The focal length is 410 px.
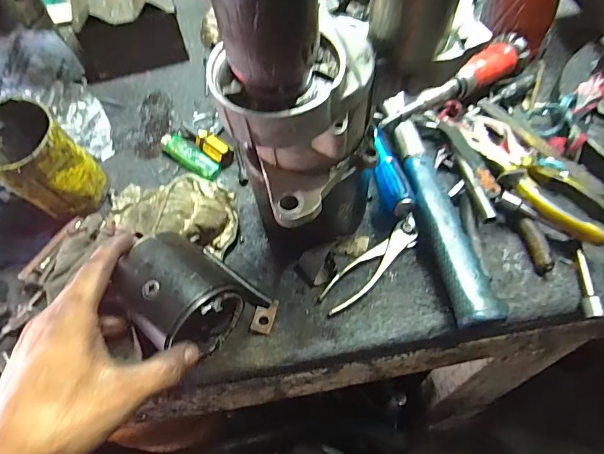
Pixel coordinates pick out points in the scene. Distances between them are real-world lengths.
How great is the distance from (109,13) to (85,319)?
1.295 feet

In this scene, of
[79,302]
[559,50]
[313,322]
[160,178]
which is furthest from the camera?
[559,50]

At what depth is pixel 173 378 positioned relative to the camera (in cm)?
28.1

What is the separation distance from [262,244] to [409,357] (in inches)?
7.07

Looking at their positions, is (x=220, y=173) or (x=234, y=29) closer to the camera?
(x=234, y=29)

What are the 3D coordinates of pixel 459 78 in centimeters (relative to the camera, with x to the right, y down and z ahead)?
(17.5, -16.5, 45.8)

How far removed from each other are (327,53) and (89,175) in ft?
0.966

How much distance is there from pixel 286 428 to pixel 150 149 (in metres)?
0.560

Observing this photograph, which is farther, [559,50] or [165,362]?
[559,50]

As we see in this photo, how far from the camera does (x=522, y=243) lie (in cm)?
39.3

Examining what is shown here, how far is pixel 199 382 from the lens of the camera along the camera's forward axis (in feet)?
1.196

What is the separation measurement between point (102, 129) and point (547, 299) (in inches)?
19.66

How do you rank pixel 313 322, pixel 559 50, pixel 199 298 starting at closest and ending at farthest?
pixel 199 298
pixel 313 322
pixel 559 50

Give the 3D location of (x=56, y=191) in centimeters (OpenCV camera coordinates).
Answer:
(-23.5, -3.4, 39.4)

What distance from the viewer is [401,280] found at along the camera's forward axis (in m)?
0.388

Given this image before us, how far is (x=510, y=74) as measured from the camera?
48.6 cm

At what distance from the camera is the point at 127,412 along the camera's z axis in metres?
0.259

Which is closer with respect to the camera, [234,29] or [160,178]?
[234,29]

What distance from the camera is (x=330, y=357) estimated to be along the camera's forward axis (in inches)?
14.13

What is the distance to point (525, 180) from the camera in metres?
0.383

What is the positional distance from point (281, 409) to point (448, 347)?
47.6 cm

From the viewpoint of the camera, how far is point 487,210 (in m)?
0.379

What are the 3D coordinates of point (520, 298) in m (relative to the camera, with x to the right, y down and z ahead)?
(0.194, 0.063, 0.367)
